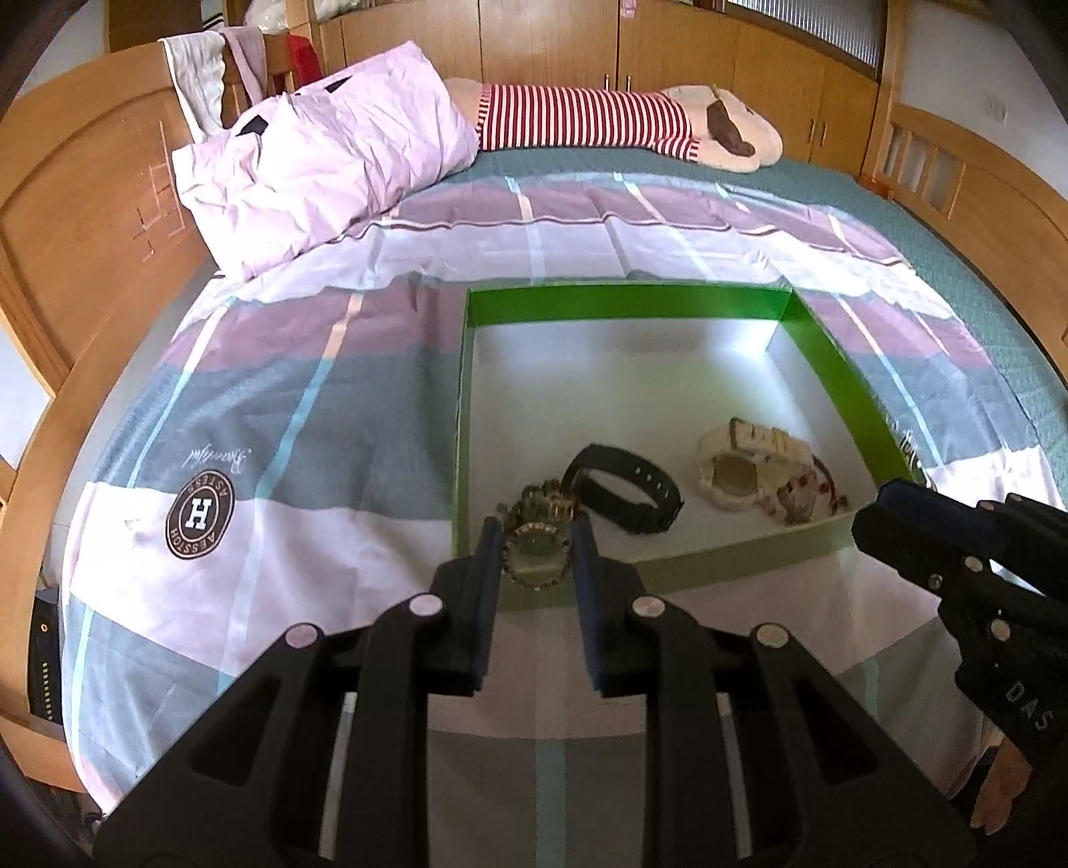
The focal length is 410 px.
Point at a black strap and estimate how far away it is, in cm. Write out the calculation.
Location: (632, 468)
Opposite edges: (574, 458), (675, 518)
Apparent span = √((675 − 574)² + (518 − 458)²) = 117 px
Actual span ≈ 6.6 cm
Depth = focal length × actual span / apparent span = 410 × 6.6 / 117 = 23.1 cm
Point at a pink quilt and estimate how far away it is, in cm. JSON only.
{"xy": [339, 157], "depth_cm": 46.0}
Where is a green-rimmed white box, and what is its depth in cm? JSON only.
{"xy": [643, 368], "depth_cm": 33.1}
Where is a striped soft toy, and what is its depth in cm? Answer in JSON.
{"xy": [695, 121], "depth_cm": 74.3}
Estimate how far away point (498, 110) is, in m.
0.733
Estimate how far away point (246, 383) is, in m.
0.331
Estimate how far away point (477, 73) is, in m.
0.819
